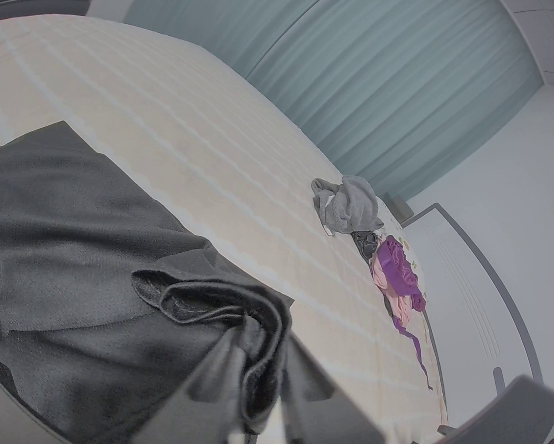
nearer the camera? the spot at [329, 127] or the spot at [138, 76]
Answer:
the spot at [138, 76]
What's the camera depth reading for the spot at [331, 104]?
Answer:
roughly 50.8 inches
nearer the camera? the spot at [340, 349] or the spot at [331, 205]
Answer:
the spot at [340, 349]
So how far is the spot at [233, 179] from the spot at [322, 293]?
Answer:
roughly 8.4 inches
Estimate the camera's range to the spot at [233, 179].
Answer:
roughly 10.6 inches
